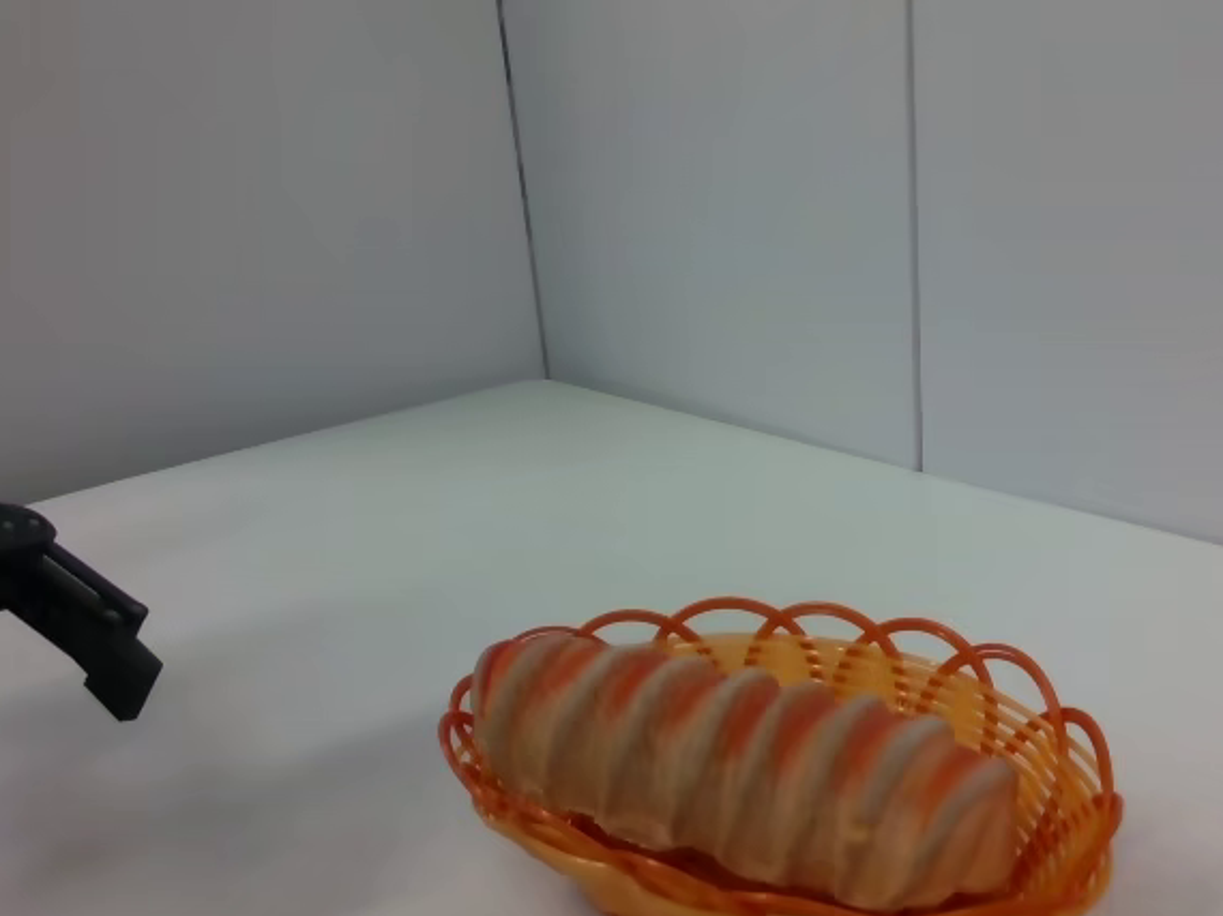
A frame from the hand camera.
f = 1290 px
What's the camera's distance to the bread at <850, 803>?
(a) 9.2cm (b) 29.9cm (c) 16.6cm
b
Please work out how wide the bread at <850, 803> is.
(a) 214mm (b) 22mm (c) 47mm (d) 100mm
c
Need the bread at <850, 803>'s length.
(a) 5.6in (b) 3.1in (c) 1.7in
a
